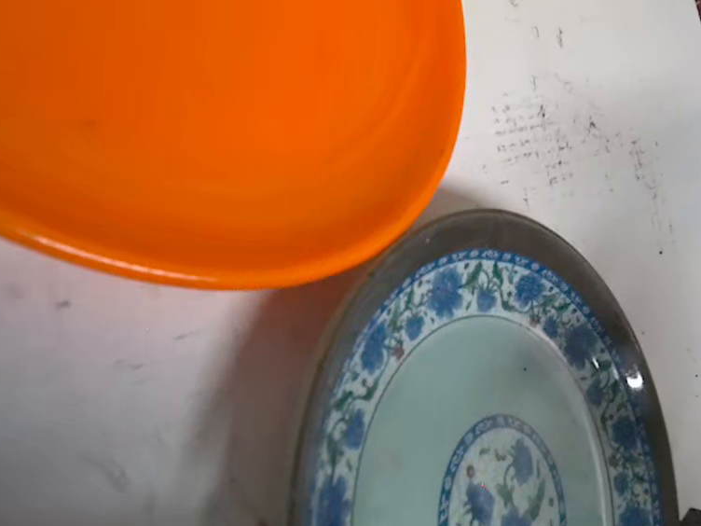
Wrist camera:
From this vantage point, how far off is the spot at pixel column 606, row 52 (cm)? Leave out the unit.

27.3

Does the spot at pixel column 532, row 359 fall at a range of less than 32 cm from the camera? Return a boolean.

True

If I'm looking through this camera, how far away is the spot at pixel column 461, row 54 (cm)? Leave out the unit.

17.2

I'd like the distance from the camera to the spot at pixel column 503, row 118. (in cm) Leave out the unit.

20.9

